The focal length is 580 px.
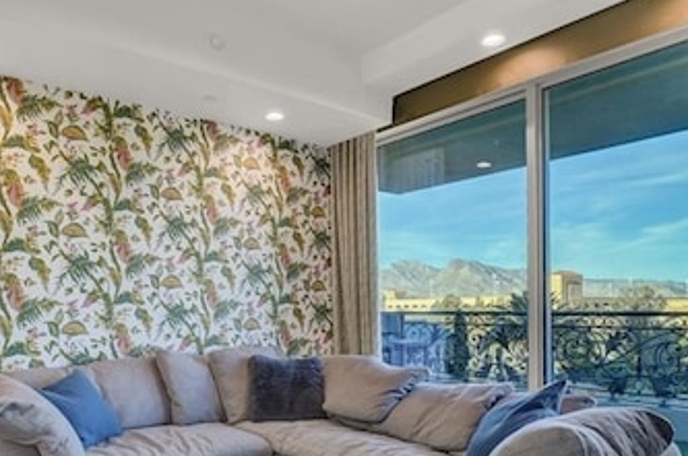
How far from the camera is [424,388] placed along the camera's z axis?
338 cm

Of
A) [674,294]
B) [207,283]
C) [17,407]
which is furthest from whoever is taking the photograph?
[207,283]

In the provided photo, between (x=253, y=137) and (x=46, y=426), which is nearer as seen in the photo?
(x=46, y=426)

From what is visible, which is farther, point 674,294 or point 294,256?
point 294,256

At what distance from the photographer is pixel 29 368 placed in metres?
3.26

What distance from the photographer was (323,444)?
3.03 m

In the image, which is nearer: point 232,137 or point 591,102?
point 591,102

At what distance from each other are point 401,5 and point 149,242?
7.42ft

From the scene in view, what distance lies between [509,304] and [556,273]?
0.40 meters

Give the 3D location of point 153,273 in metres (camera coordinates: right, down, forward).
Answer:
(-1.37, 0.33, 3.95)

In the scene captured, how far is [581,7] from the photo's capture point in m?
3.55

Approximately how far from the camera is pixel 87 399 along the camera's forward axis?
9.74ft

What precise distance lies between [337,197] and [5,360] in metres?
2.98

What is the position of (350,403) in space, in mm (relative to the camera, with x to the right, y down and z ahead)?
(27, 1095, 3507)

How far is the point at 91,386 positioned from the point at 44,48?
1917 millimetres

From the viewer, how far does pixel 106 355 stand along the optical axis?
364 centimetres

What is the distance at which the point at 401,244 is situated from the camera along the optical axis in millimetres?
4865

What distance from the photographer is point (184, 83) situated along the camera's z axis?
371cm

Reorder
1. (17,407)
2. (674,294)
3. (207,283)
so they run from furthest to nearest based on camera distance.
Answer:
(207,283)
(674,294)
(17,407)

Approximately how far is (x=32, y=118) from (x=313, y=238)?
8.04 ft

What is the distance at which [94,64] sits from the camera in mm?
3354

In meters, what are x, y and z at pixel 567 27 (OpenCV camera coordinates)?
(1.28, -1.15, 3.81)

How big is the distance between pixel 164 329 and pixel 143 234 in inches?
27.4
